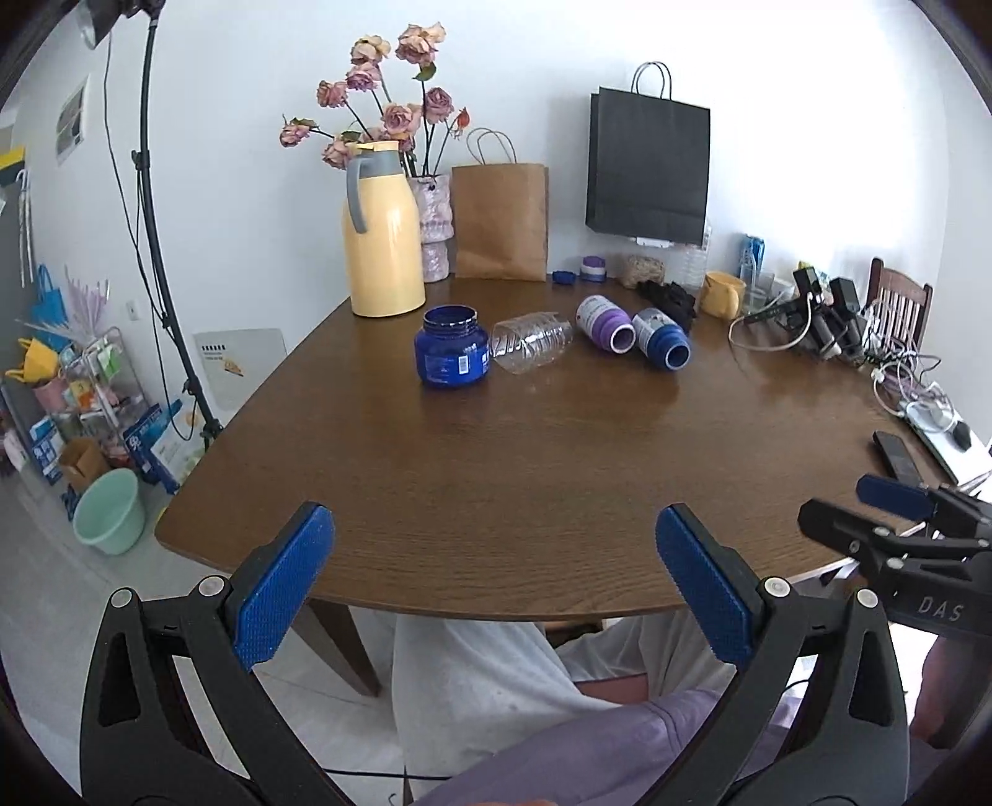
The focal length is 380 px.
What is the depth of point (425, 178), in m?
0.665
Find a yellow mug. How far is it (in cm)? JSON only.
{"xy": [721, 295], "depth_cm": 63.4}
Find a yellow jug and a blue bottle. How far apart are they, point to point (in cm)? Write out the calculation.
Yellow jug: pixel (380, 219), depth ≈ 54.6 cm
Blue bottle: pixel (452, 345), depth ≈ 41.0 cm
Offset across the image ≈ 26.3 cm
Depth offset = 54.6 - 41.0 = 13.6 cm
Total distance = √(offset across the image² + depth offset²) = √(26.3² + 13.6²) = 29.6 cm
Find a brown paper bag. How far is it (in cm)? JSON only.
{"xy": [497, 203], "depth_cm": 73.7}
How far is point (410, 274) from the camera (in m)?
0.626
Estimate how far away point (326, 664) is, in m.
0.723
